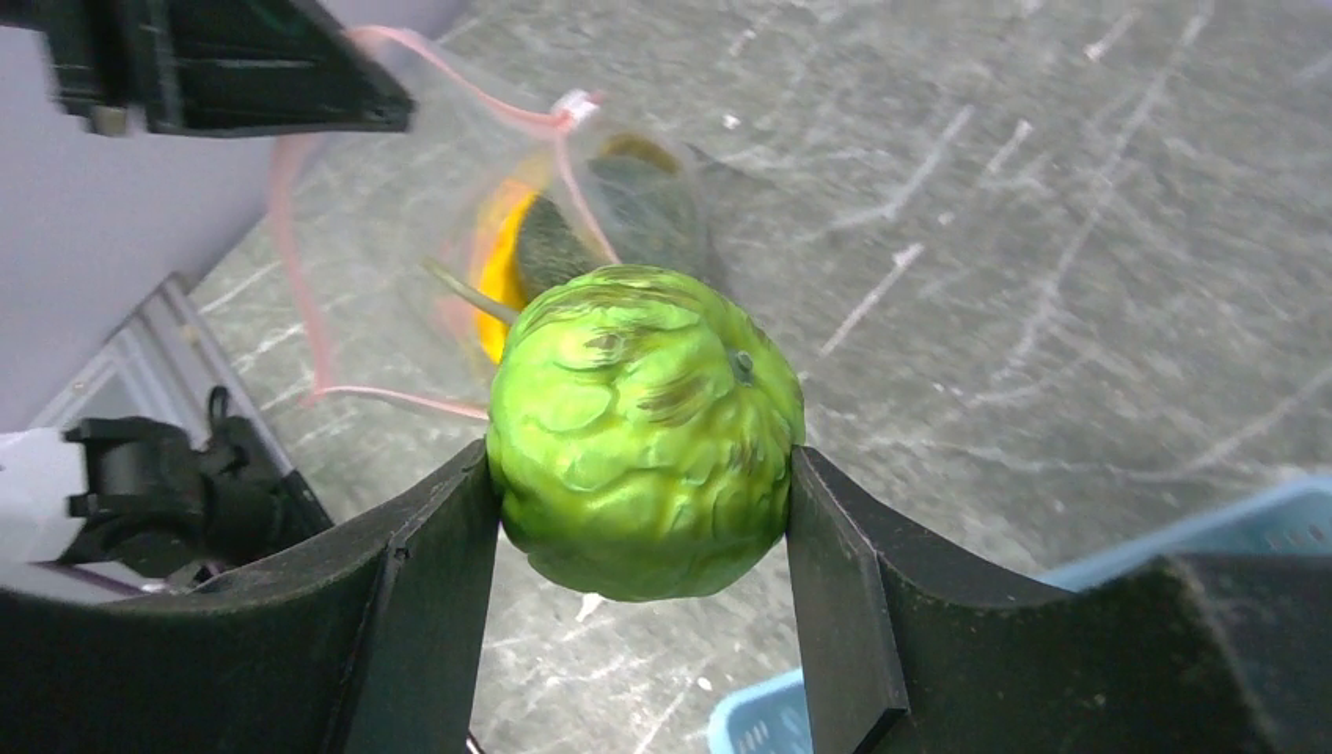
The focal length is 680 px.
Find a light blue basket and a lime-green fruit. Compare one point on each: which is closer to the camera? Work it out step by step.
Light blue basket: at (1279, 522), depth: about 33.9 cm
Lime-green fruit: at (644, 432), depth: about 12.1 cm
Compare the depths: 12.1 < 33.9
Closer: lime-green fruit
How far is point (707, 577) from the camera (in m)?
0.13
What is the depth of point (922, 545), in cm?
8.8
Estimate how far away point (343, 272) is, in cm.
59.7
